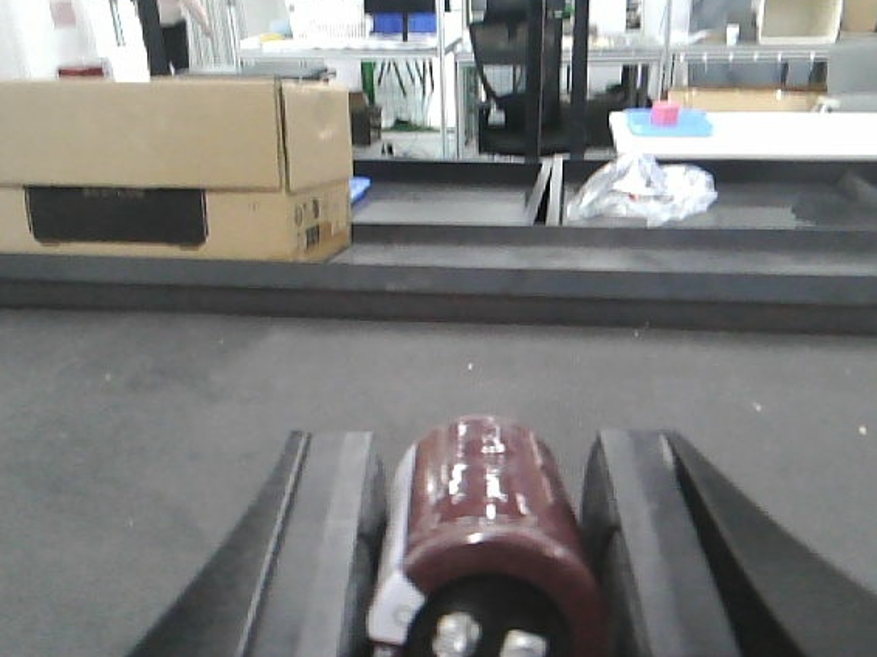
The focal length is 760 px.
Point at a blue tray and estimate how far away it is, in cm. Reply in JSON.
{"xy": [693, 124], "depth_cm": 214.1}
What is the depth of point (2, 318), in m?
0.99
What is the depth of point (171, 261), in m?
0.96
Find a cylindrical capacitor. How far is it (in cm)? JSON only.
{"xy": [484, 543], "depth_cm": 8.5}
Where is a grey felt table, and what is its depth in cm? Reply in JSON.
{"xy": [174, 412], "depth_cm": 77.5}
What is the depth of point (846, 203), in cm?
163.2
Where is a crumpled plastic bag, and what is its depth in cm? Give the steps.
Location: (639, 188)
Edges: (581, 186), (715, 194)
Apparent span = √((715 - 581)² + (194 - 186)²) = 134 px
Real span ≈ 28.0 cm
Distance from the camera = focal length × real span / apparent span = 760 × 28.0 / 134 = 158.8 cm
